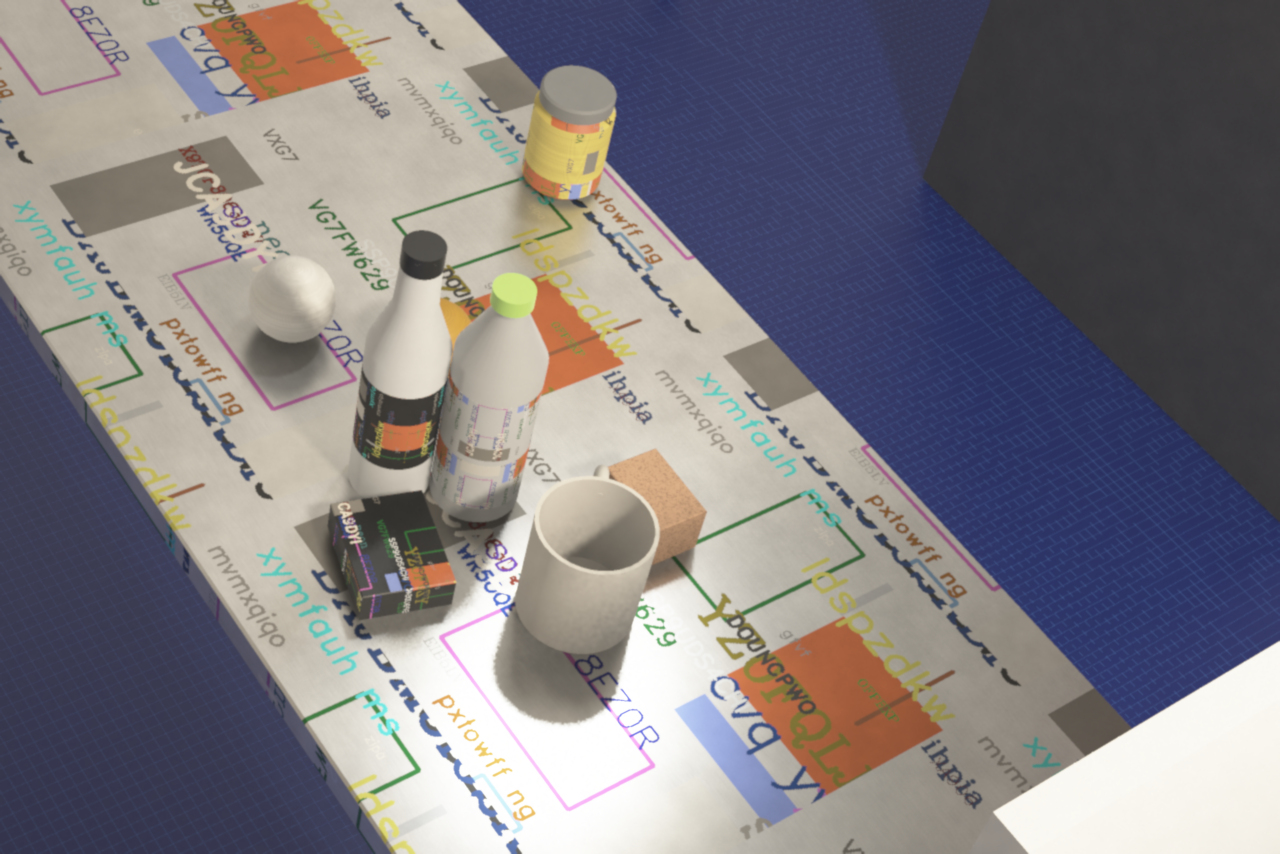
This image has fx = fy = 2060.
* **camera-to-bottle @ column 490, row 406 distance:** 1.41 metres
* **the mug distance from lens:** 1.48 metres
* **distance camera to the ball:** 1.54 metres
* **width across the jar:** 0.07 metres
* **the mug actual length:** 0.12 metres
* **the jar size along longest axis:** 0.11 metres
